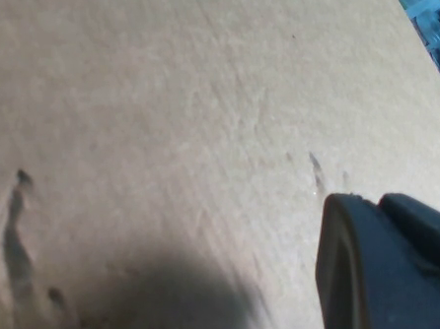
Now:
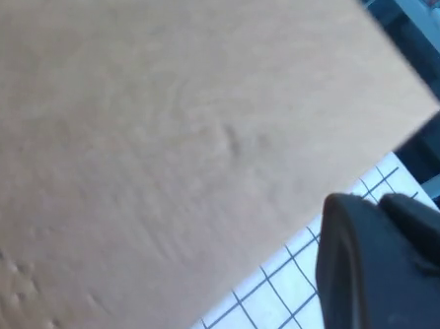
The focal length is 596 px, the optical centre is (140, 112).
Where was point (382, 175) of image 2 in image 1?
hidden
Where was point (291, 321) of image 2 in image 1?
out of view
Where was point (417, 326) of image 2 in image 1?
on the gripper
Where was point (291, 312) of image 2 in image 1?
out of view
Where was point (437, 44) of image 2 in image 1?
hidden
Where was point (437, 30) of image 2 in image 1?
hidden
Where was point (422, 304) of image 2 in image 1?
on the gripper
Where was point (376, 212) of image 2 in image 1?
on the gripper
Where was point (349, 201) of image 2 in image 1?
on the gripper
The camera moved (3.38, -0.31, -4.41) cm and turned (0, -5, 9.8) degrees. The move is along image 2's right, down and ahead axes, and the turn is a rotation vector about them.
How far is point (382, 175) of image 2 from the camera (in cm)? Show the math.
Match in image 1: hidden, so can't triangulate
Depth by eye ≈ 74.7 cm
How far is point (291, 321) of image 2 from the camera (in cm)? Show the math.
Match in image 1: out of view, so can't triangulate
Depth by eye ≈ 54.9 cm
